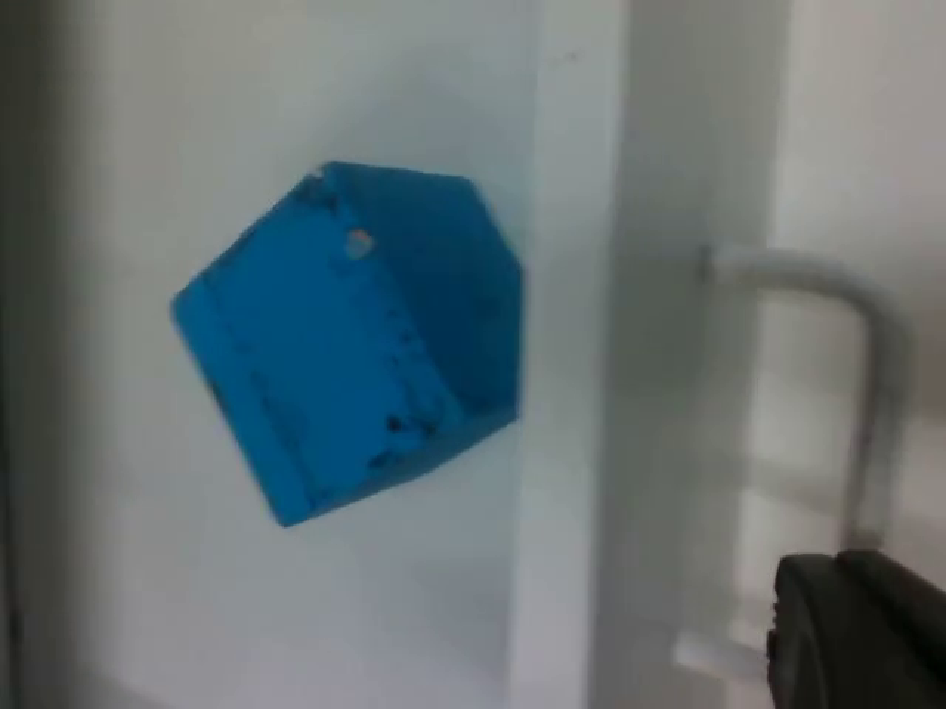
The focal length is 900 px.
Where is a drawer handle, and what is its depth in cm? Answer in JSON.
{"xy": [883, 387], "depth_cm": 15.8}
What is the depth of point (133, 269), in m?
0.27
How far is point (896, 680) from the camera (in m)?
0.09
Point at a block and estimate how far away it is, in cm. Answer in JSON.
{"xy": [356, 337], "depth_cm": 15.8}
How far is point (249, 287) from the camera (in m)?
0.17
